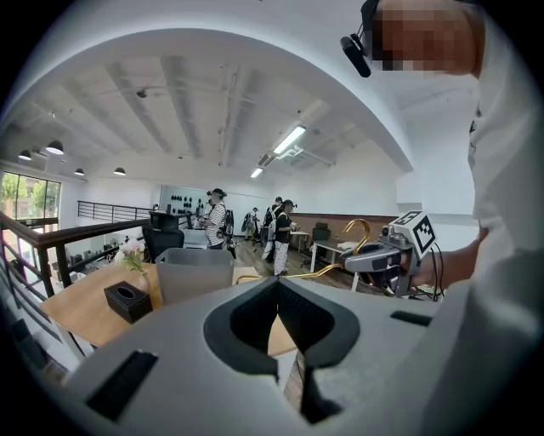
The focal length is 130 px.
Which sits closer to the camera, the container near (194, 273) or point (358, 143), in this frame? the container near (194, 273)
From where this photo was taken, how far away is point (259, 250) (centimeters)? 398.2cm.
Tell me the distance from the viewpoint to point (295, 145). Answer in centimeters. Point (295, 145) sits about 269.0cm away.
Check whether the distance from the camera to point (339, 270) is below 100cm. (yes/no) No.
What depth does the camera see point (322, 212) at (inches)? Depth: 141.1in.
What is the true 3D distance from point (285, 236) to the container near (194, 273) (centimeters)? The distance is about 213.4cm.
